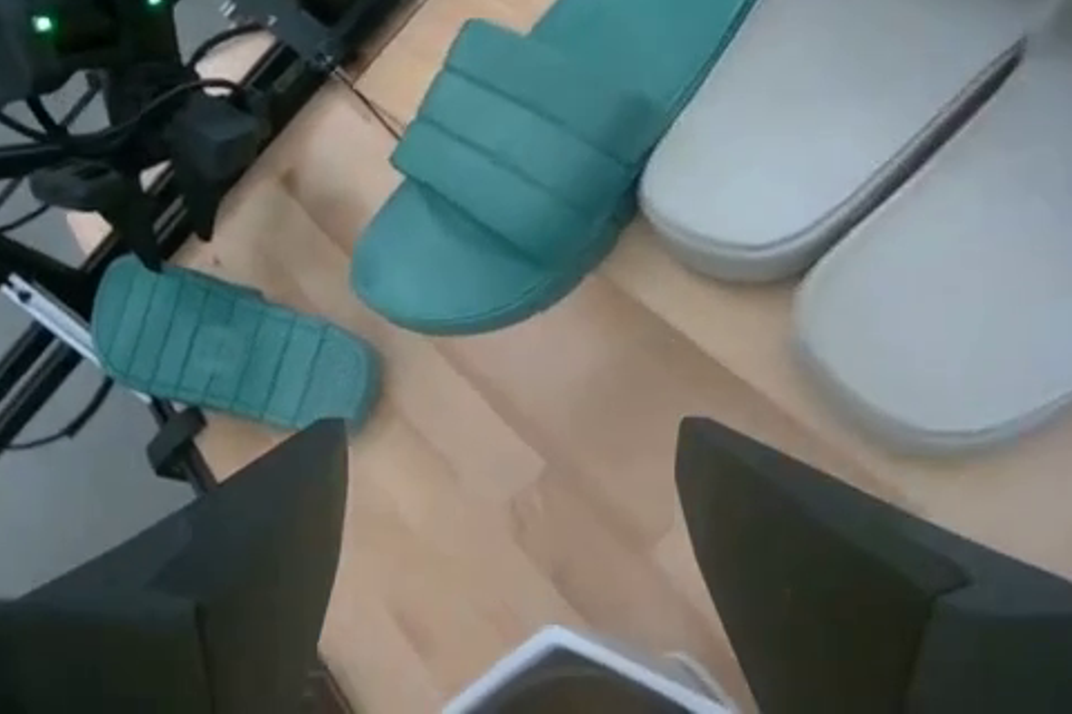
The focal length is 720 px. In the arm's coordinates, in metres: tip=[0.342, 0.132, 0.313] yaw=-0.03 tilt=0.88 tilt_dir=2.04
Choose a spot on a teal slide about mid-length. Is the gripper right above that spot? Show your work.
Teal slide about mid-length: at (552, 103)
Where the gripper would land: (722, 526)
Offset right in the picture: about -0.037 m
Offset up in the picture: about 0.159 m
Picture right, in the arm's axes = (cos(yaw), sin(yaw)) = (cos(-0.03), sin(-0.03)) = (1.000, -0.030)
Picture up, in the arm's axes = (-sin(yaw), cos(yaw)) = (0.030, 1.000)
Move = offset right * picture right + offset up * picture up = -0.037 * (1.000, -0.030) + 0.159 * (0.030, 1.000) = (-0.032, 0.160) m
Target = tip + move = (0.342, 0.132) + (-0.032, 0.160) = (0.310, 0.292) m
Distance to move = sqrt((-0.032)^2 + 0.160^2) = 0.163 m
Lined up (within 0.02 m)? 0.163 >= 0.02, so no
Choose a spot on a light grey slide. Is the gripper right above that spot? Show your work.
Light grey slide: at (869, 54)
Where the gripper would land: (722, 526)
Offset right in the picture: about 0.074 m
Offset up in the picture: about 0.168 m
Picture right, in the arm's axes = (cos(yaw), sin(yaw)) = (cos(-0.03), sin(-0.03)) = (1.000, -0.030)
Picture up, in the arm's axes = (-sin(yaw), cos(yaw)) = (0.030, 1.000)
Move = offset right * picture right + offset up * picture up = 0.074 * (1.000, -0.030) + 0.168 * (0.030, 1.000) = (0.079, 0.166) m
Target = tip + move = (0.342, 0.132) + (0.079, 0.166) = (0.421, 0.298) m
Distance to move = sqrt(0.079^2 + 0.166^2) = 0.184 m
Lined up (within 0.02 m)? 0.184 >= 0.02, so no
